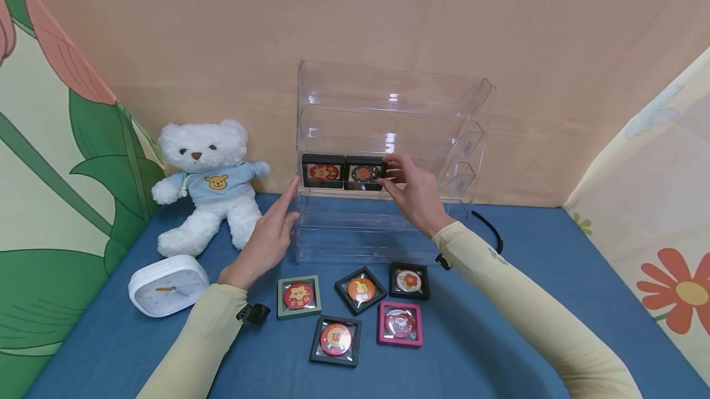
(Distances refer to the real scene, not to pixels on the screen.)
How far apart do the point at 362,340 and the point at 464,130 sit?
456mm

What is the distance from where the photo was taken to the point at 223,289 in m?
0.335

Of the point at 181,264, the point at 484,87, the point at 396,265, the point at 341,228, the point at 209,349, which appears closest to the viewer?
the point at 209,349

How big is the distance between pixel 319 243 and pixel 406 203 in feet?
0.768

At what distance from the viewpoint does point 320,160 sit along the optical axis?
437 mm

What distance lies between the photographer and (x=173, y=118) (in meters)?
1.367

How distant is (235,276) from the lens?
0.355 meters

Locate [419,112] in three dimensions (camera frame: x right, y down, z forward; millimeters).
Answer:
(113, -182, 500)

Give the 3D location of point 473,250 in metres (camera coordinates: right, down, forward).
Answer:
(0.156, 0.078, 0.358)

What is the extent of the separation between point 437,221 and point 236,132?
16.65 inches

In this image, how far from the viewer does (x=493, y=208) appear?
27.63 inches

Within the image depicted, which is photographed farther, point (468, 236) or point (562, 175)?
point (562, 175)

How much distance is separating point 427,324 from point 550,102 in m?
0.483

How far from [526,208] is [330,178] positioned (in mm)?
577

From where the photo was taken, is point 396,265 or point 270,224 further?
point 396,265

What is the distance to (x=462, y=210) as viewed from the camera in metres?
0.652

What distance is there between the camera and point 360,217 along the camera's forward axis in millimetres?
604

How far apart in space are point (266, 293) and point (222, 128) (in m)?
0.353

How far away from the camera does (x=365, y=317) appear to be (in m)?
0.454

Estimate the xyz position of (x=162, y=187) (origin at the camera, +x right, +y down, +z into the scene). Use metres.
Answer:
(-0.370, -0.025, 0.493)

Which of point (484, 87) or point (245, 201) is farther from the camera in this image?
point (245, 201)

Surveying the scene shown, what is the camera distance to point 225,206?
537 mm

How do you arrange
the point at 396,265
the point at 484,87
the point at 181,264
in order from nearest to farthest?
the point at 181,264 < the point at 484,87 < the point at 396,265
